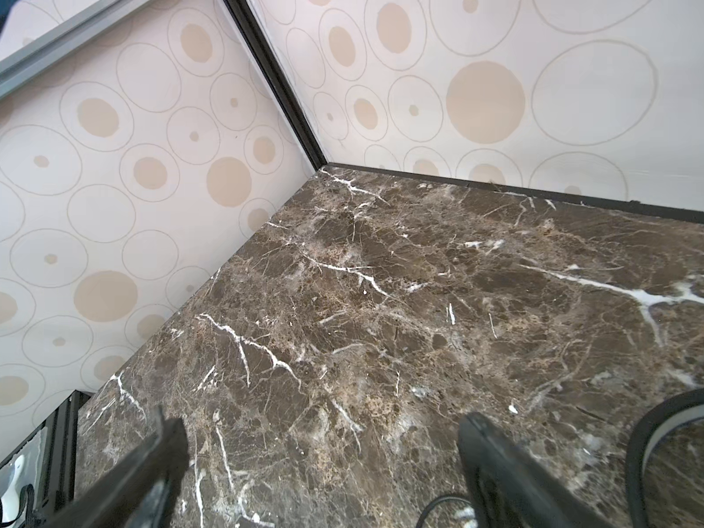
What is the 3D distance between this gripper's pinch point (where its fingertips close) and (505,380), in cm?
24.8

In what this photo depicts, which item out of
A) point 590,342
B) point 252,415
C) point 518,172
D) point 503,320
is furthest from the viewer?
point 518,172

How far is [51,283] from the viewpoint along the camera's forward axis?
1.624 feet

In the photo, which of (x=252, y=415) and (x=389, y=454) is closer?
(x=389, y=454)

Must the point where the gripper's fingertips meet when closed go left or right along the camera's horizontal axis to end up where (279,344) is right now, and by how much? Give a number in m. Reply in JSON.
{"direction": "left", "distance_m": 0.097}

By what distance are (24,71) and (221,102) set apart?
29.8cm

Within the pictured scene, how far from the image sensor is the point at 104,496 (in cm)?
5.8

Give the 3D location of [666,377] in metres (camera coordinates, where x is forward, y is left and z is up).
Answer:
(0.248, -0.236, -0.080)

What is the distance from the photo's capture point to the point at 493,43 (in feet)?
1.156

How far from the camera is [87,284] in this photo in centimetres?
53.1

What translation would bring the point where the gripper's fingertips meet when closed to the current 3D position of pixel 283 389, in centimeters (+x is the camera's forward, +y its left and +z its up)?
(27.9, 7.9, -10.0)

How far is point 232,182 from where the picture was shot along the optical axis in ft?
2.166

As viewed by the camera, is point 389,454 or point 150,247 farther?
point 150,247

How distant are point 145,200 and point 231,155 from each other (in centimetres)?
19.9

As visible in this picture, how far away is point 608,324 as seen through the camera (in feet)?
0.930

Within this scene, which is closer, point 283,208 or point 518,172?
point 518,172

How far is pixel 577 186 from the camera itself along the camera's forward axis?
40.1 centimetres

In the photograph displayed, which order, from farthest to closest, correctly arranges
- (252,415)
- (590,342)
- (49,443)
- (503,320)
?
(49,443) > (252,415) > (503,320) > (590,342)

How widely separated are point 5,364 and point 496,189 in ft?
2.884

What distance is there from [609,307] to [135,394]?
0.661m

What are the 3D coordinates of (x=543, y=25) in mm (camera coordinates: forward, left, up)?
(314, -191, 225)

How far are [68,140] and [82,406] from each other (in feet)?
1.511

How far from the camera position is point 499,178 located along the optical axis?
0.467m

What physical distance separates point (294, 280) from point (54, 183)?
1.455 feet

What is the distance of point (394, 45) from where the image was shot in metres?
0.431

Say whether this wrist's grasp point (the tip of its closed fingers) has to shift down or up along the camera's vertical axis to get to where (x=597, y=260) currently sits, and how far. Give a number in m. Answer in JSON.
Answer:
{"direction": "up", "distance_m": 0.053}

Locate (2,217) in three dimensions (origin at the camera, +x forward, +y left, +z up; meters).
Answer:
(0.431, 0.571, 0.072)
